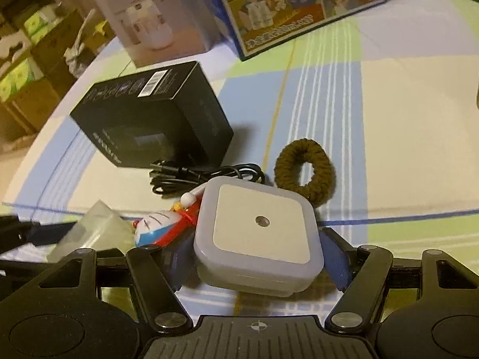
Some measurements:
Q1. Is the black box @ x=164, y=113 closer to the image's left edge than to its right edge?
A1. Yes

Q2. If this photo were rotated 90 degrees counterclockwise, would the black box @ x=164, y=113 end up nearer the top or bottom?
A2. Bottom

